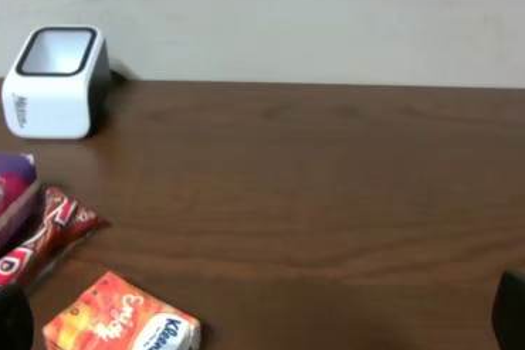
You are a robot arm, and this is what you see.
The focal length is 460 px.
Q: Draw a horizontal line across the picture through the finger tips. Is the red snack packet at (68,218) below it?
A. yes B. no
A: B.
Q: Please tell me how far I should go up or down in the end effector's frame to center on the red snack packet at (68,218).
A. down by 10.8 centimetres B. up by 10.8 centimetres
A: A.
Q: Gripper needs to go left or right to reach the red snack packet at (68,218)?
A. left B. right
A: A.
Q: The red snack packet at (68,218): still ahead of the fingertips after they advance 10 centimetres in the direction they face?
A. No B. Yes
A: B.
